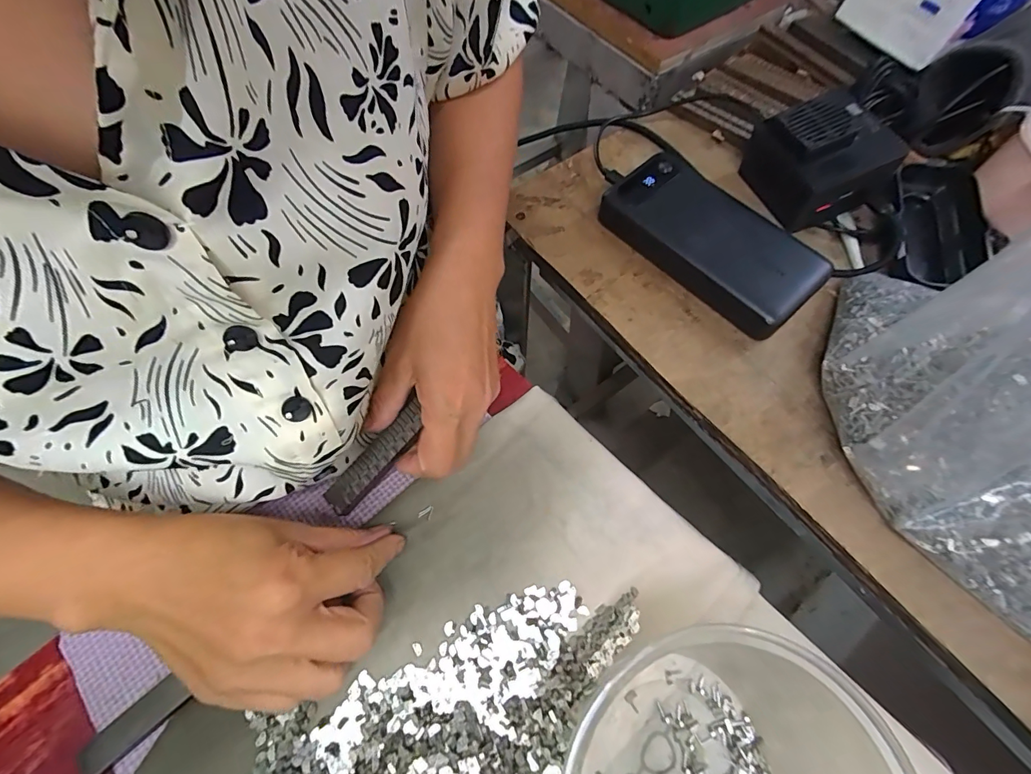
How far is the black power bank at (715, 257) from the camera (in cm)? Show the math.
Endpoints: (627, 174), (801, 306)
True size ~ 16.0 cm
Size in the image = sqrt((801 - 627)**2 + (306 - 174)**2) = 218 px
Focal length ~ 440 px
Distance from the camera = focal length * true size / size in the image = 440 * 16.0 / 218 = 32.3 cm
